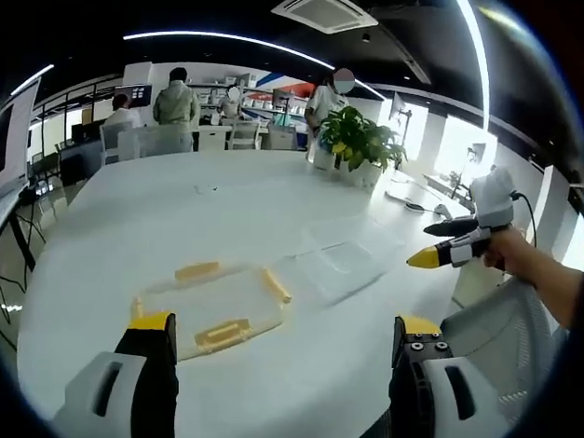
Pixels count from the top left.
1. Which is closer to where the photo was taken from, the point at 211,356 or the point at 454,225?
the point at 211,356
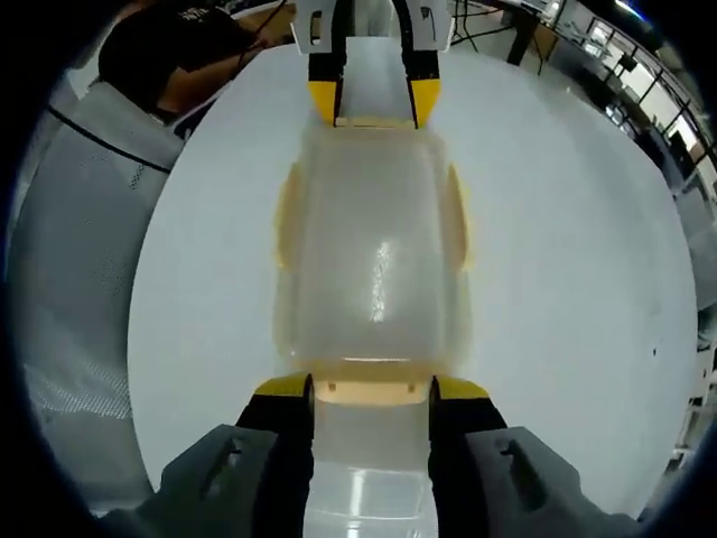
2. Which is closer to where the photo was taken from, the point at 475,207 or the point at 202,152?
the point at 475,207
